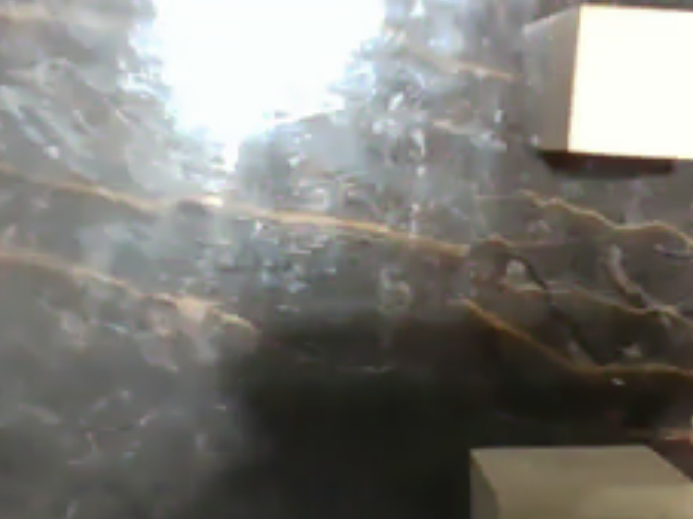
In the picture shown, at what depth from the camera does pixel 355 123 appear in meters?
0.314

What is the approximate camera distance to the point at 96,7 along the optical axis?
309 millimetres

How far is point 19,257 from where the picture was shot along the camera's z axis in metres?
0.313

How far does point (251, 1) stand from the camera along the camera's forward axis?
1.019 feet

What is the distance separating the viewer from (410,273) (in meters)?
0.318

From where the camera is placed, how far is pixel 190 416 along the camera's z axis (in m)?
0.319

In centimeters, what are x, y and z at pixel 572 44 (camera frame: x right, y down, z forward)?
(4.7, -4.5, 29.0)

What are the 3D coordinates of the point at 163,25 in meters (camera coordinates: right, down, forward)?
(-0.041, -0.052, 0.310)

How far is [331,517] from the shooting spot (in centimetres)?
32.2

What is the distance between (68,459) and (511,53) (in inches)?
5.42

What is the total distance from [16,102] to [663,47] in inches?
5.56

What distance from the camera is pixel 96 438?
0.318m

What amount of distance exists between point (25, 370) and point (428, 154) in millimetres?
105

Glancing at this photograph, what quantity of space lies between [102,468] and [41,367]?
27 mm

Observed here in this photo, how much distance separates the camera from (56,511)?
1.047ft

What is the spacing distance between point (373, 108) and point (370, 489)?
0.291ft

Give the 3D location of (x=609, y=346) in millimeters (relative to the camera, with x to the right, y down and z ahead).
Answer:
(61, 20, 322)

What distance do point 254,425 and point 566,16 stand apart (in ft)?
0.379
